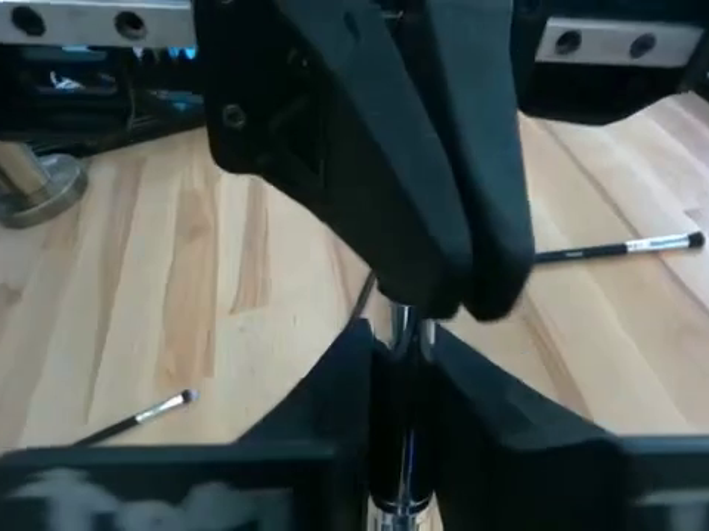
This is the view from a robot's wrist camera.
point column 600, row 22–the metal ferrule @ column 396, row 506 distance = 0.113 m
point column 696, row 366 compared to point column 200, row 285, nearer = point column 696, row 366
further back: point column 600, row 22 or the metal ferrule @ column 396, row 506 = point column 600, row 22
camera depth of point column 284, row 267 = 0.379 m
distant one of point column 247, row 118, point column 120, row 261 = point column 120, row 261
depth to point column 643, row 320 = 0.296 m
